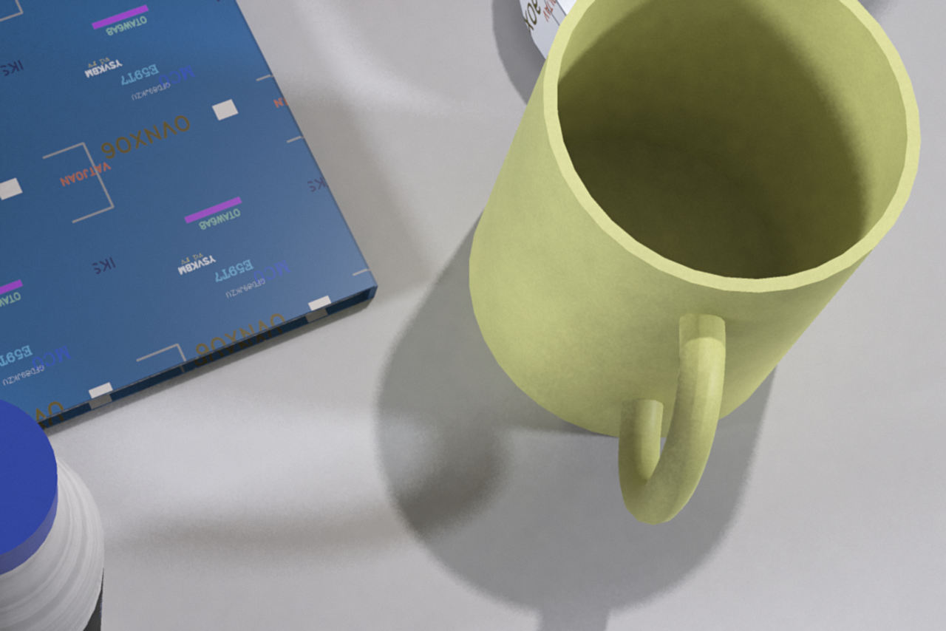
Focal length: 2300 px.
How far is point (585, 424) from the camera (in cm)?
57.6
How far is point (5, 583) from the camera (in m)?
0.41
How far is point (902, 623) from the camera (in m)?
0.57
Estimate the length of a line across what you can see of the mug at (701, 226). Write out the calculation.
Real size ~ 8.1 cm
Edges: (530, 99), (818, 313)
Size in pixels = sqrt((818 - 530)**2 + (313 - 99)**2) = 359 px
